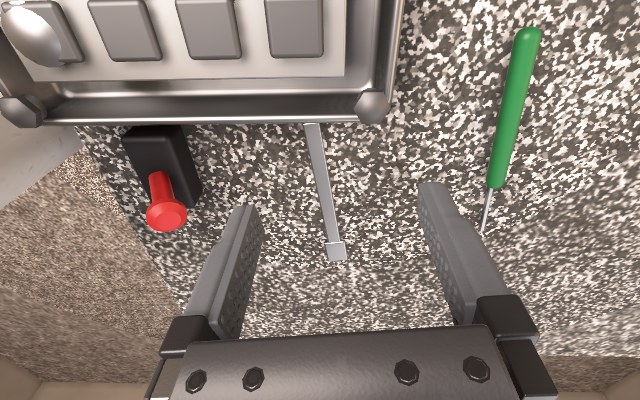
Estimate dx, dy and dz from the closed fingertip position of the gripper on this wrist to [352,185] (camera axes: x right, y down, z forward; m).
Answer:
(0.031, -0.021, 0.220)

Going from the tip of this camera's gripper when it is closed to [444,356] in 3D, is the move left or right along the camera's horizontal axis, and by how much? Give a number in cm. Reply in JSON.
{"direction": "right", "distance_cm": 1.8}

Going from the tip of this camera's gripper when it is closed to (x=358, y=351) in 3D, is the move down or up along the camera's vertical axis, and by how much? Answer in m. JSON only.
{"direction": "down", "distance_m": 0.028}

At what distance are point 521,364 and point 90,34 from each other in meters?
0.285

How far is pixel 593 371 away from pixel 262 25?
11.684ft

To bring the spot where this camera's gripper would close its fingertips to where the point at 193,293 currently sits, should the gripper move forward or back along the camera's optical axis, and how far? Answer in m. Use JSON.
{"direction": "back", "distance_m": 0.034}

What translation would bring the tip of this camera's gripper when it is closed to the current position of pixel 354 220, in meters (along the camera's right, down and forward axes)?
(0.038, 0.023, 0.255)

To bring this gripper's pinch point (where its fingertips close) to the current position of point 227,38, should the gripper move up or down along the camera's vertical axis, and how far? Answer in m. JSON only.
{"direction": "up", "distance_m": 0.109}

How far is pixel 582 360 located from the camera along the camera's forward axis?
91.88 inches

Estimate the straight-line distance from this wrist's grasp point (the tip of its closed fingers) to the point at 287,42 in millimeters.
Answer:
129

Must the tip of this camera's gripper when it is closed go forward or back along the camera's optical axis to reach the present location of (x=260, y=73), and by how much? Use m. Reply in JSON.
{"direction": "forward", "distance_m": 0.086}

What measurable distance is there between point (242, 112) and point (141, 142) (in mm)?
112

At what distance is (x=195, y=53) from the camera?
201mm

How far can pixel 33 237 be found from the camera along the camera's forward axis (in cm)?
159.8

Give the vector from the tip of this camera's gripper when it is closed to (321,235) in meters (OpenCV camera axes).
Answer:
(-0.005, 0.045, 0.274)

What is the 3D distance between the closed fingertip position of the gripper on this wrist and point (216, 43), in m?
0.147

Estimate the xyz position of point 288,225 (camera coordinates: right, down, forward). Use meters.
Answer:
(-0.042, 0.034, 0.394)

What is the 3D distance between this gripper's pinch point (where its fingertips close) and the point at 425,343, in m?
0.075

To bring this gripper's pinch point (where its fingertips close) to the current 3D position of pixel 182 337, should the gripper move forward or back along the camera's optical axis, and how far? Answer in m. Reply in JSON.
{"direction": "back", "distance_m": 0.049}

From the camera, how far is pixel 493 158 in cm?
30.8
